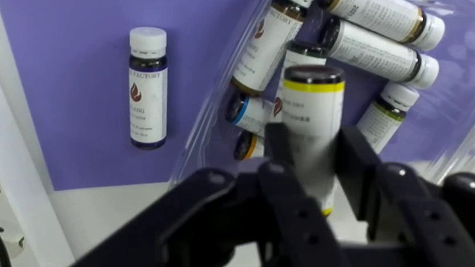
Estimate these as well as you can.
[request] From end to end, how long is the white bottle at pixel (147,38)?
[reply] About 80 mm.
[request] is the white bottle at pixel (147,38) thinner than 40 mm across
[reply] Yep.
[request] Range to the white bottle at pixel (147,38)?
[reply] About 250 mm.
